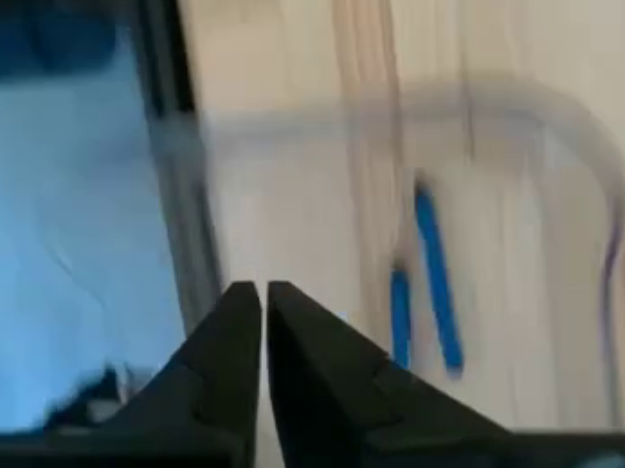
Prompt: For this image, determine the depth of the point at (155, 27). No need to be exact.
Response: 27 cm.

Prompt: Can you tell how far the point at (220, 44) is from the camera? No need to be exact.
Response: 27 cm.

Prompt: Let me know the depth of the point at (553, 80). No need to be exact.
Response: 23 cm.

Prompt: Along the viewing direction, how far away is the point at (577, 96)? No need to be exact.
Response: 23 cm.

